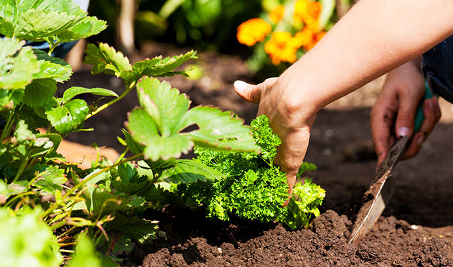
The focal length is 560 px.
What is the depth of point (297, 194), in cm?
75.0
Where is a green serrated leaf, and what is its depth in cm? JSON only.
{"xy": [177, 119], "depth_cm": 59.2}
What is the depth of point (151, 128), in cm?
57.6
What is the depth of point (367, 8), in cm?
64.1
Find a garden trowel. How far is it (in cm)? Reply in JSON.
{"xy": [382, 184], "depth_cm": 81.7}
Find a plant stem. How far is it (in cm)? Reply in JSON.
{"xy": [88, 180], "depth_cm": 58.9}
